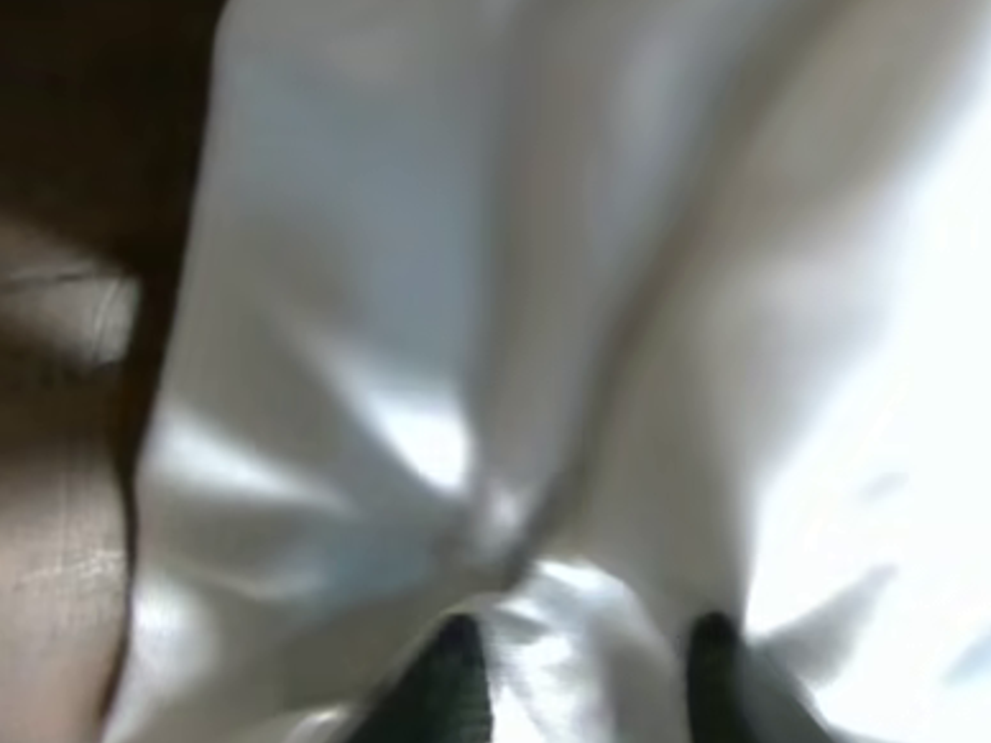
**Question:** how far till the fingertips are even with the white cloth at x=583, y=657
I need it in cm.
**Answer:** Close to 1.1 centimeters.

